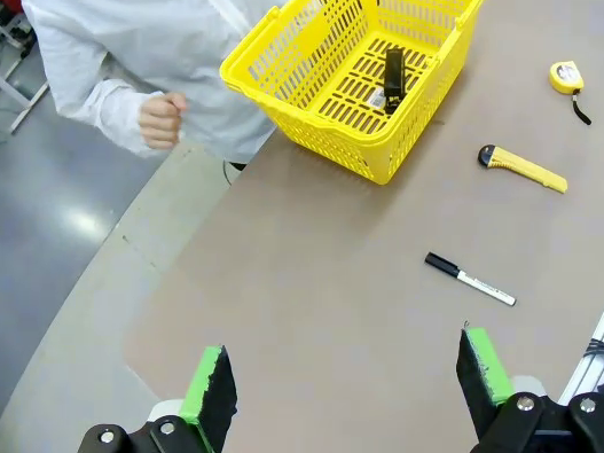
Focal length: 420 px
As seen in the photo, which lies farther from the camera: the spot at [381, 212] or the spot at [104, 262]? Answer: spot at [104, 262]
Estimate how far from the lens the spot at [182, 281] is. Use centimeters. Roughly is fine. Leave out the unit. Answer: 64
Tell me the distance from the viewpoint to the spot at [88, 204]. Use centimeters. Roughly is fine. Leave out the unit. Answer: 200
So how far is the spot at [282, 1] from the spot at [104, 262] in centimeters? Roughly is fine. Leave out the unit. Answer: 157
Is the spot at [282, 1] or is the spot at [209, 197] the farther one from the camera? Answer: spot at [209, 197]
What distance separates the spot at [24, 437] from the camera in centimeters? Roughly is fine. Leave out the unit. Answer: 161
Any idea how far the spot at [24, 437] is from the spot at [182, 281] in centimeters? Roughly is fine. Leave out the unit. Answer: 187
